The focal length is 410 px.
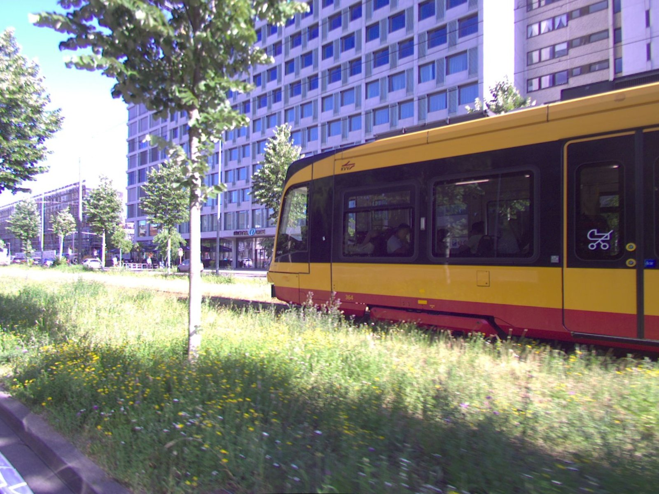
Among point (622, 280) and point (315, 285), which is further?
point (315, 285)

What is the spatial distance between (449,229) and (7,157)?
1207 cm

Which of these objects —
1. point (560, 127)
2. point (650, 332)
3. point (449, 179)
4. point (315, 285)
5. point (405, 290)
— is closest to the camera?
point (650, 332)

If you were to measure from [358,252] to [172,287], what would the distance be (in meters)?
11.9

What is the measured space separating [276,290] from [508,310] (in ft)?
14.8

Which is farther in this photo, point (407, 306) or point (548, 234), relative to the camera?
point (407, 306)

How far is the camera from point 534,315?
5.48 m

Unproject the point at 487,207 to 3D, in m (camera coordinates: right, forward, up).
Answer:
(2.23, 5.95, 0.55)

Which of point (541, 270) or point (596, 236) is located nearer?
point (596, 236)

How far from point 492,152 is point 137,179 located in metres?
80.4

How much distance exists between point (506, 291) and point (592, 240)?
3.88 feet

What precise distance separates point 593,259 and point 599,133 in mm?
1501

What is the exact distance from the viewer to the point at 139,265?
64.0 metres

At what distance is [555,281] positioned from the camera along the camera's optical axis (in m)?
5.34

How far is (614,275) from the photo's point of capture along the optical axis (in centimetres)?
498

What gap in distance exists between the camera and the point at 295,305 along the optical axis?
810 cm

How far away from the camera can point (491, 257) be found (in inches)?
229

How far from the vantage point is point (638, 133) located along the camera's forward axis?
194 inches

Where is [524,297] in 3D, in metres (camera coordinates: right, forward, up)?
(2.57, 5.55, -0.65)

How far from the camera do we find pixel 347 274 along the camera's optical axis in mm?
7296

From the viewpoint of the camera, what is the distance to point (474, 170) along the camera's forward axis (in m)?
6.02

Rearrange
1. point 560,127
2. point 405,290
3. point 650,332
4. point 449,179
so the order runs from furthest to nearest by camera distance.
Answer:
1. point 405,290
2. point 449,179
3. point 560,127
4. point 650,332

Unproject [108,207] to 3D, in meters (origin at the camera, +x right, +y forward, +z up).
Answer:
(-17.50, 31.66, 3.02)
